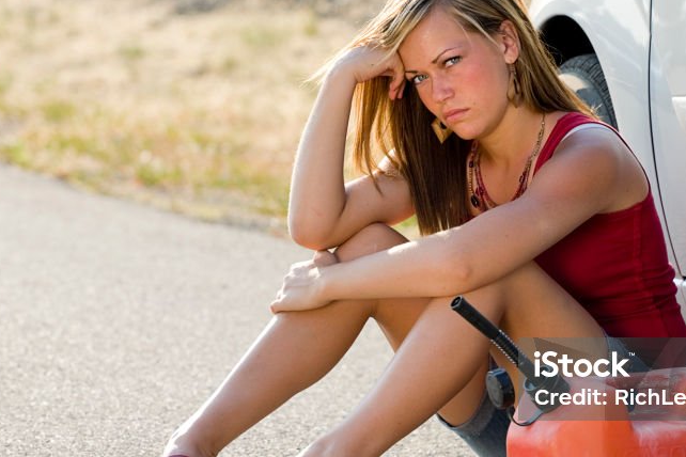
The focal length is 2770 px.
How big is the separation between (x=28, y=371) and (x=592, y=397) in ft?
11.5

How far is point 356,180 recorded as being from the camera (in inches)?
262

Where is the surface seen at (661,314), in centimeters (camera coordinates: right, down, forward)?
(69, 19, 599)

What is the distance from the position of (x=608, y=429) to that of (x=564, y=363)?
454 millimetres

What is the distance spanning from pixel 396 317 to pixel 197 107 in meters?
14.2

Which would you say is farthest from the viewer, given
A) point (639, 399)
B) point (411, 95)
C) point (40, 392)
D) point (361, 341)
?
point (361, 341)

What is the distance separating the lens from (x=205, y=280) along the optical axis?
11164mm

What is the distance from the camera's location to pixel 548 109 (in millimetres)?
6216

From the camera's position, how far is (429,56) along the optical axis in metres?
6.06

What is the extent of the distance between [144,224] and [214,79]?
9198 mm

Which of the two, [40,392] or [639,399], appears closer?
[639,399]

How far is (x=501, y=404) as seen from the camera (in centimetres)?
530

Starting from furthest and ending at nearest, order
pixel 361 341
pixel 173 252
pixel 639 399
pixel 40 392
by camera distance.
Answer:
pixel 173 252
pixel 361 341
pixel 40 392
pixel 639 399

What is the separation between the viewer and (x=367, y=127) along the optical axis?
6691 millimetres

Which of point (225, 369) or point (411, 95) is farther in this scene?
point (225, 369)

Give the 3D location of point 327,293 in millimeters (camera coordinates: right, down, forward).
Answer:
(-33, 140, 5990)

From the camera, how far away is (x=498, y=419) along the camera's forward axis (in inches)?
245

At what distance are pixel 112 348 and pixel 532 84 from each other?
318 centimetres

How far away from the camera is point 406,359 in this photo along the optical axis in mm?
5644

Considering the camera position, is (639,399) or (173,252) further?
(173,252)

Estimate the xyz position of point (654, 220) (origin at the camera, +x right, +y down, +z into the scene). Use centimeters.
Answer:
(68, -2, 604)

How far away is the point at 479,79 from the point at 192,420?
0.98m

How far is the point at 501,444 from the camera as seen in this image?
6262mm
